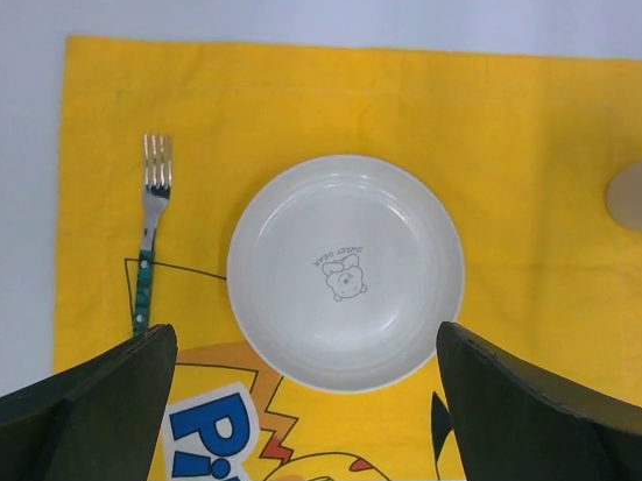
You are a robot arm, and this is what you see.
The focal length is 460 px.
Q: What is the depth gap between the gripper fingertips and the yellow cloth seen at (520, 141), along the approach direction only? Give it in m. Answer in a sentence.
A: Only counting the approach direction, the yellow cloth seen at (520, 141) is forward of the fingertip plane by 0.282m.
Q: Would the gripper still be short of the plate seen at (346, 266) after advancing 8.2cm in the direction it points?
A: Yep
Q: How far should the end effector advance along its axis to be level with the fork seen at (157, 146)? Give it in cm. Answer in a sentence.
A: The approach-axis offset between the TCP and the fork seen at (157, 146) is 26.2cm.
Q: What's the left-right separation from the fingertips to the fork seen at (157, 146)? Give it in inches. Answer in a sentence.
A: The arm's lateral step to align the jaws with the fork seen at (157, 146) is 5.1in left.
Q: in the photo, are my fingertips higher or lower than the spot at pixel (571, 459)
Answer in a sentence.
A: In the photo, the fingertips appear higher than the spot at pixel (571, 459).
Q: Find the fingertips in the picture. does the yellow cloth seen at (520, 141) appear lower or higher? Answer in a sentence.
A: The yellow cloth seen at (520, 141) is higher in the picture.
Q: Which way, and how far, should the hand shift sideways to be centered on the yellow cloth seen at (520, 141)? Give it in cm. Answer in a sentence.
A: The left-right offset of the yellow cloth seen at (520, 141) with respect to the end effector is 19.6cm right.
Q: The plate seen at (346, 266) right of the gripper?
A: Yep
